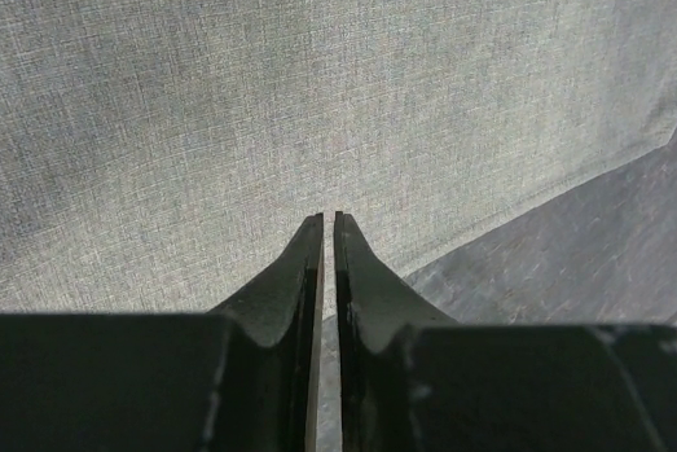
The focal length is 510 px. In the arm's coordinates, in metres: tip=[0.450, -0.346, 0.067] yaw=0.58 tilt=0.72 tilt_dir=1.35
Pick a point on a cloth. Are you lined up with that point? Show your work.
Cloth: at (187, 49)
Where the gripper would land if it went straight down: (254, 165)
Gap right in the picture ≈ -0.022 m
Gap up in the picture ≈ 0.045 m
Picture right, in the arm's axes = (cos(yaw), sin(yaw)) = (cos(0.58), sin(0.58)) = (0.836, 0.548)
Picture up, in the arm's axes = (-sin(yaw), cos(yaw)) = (-0.548, 0.836)
Move = gap right × picture right + gap up × picture up = -0.022 × (0.836, 0.548) + 0.045 × (-0.548, 0.836) = (-0.043, 0.026) m
New position = tip + move = (0.450, -0.346) + (-0.043, 0.026) = (0.407, -0.320) m
Length of the move = √((-0.043)² + 0.026²) = 0.050 m
Lined up (within 0.02 m)? 0.050 ≥ 0.02, so no
